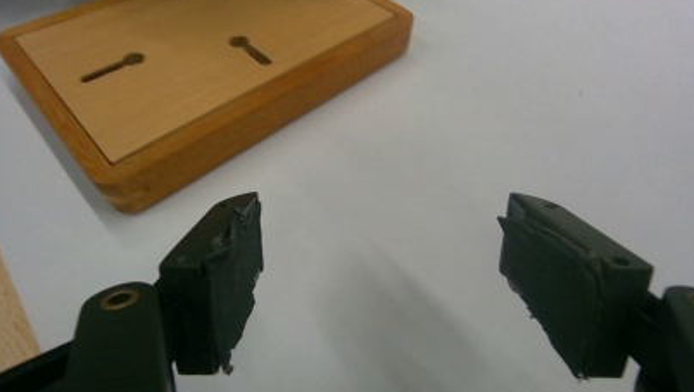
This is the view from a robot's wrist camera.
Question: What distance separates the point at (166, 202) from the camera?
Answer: 15.1 centimeters

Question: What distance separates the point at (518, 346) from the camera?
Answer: 12.4 centimeters

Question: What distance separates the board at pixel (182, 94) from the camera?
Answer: 15.6 centimeters

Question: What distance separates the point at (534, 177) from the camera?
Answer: 16.6 centimeters

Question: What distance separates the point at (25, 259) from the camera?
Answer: 13.5 centimeters

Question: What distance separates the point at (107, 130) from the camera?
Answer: 14.3 centimeters

